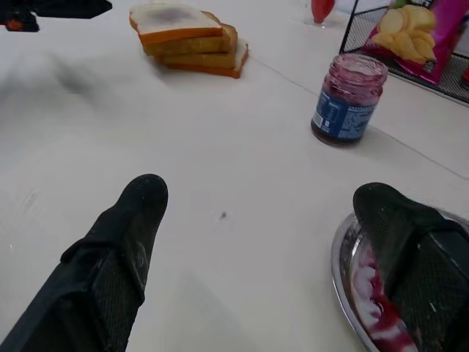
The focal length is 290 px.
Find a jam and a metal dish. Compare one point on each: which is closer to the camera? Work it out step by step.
Jam: pixel (355, 78), depth ~ 26.0 cm
Metal dish: pixel (350, 240), depth ~ 20.1 cm
Depths: 20.1 < 26.0
Closer to the camera: metal dish
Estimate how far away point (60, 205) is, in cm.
22.4
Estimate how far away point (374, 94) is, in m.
0.268
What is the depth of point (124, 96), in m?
0.351
